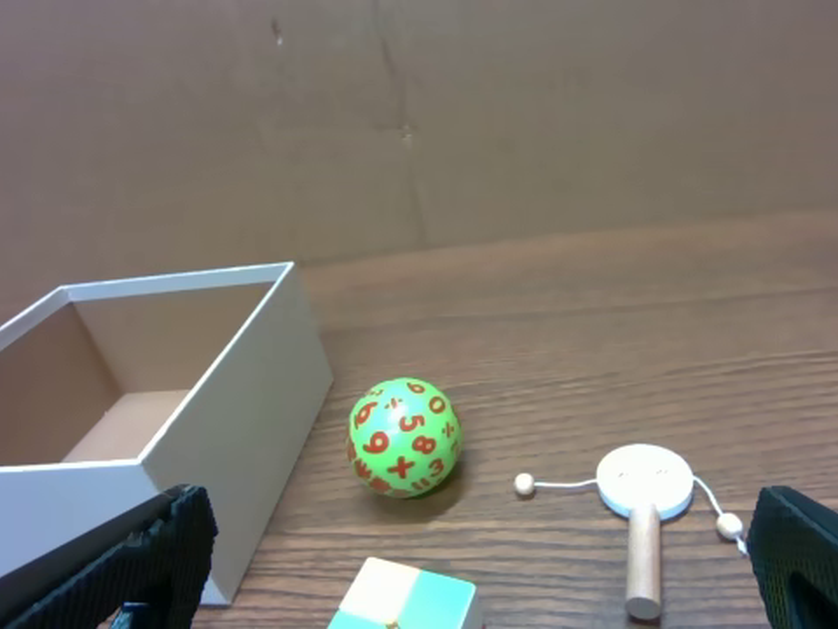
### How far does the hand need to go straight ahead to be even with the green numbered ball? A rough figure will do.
172 mm.

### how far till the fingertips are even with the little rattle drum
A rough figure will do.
167 mm.

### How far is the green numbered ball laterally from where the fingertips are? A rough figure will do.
38 mm left.

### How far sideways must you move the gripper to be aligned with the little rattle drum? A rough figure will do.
92 mm right.

